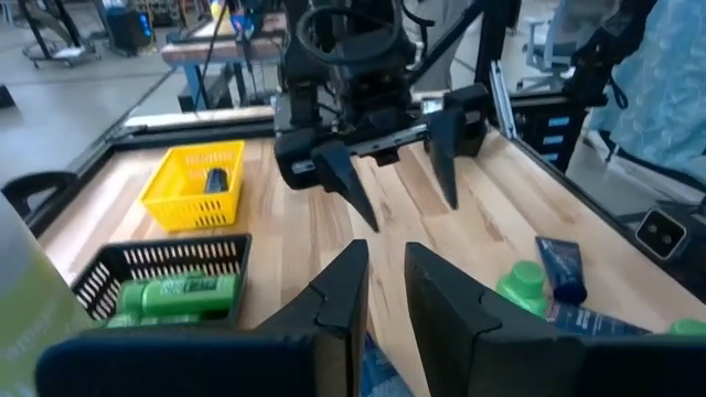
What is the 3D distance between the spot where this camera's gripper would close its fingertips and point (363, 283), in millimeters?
31

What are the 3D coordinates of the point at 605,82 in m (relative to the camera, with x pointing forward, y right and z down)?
(0.743, 0.526, -0.251)

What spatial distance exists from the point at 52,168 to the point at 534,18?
4148mm

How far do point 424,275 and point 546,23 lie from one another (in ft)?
12.377

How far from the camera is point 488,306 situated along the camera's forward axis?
66 millimetres

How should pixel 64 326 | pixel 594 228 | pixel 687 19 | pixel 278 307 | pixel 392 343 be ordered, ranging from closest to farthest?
pixel 64 326
pixel 392 343
pixel 278 307
pixel 594 228
pixel 687 19

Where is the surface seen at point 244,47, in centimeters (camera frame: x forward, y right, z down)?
(161.3, -50.4, -69.6)

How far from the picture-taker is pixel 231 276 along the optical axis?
333 mm

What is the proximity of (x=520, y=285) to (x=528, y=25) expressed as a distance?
12.546 ft

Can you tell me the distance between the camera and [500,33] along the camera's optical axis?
25.89 inches

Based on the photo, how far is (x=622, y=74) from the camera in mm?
2195

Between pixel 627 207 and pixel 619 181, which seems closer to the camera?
pixel 627 207

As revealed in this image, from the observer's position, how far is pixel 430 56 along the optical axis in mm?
661

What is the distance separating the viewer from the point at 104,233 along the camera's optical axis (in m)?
0.469

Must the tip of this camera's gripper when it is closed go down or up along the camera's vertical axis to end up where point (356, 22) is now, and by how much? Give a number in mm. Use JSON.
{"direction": "up", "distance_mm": 170}

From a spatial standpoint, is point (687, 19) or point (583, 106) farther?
point (687, 19)

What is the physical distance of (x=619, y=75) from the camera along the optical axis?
222.3 cm

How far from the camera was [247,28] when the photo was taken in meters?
1.702

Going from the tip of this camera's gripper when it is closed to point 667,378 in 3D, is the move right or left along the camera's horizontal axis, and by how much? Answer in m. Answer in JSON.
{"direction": "right", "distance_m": 0.021}

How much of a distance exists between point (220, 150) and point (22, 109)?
411.7cm

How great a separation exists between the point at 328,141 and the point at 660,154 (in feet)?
8.213

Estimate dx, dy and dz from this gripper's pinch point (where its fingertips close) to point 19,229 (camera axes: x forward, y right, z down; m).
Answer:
(0.053, -0.165, -0.006)

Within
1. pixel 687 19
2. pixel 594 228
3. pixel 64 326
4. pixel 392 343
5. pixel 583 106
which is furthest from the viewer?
pixel 687 19

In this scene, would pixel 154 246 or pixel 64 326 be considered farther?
pixel 154 246

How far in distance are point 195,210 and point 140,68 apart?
4.853 metres

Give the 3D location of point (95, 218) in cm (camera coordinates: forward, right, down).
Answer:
(49.9, -36.7, 2.5)

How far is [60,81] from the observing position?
13.198 feet
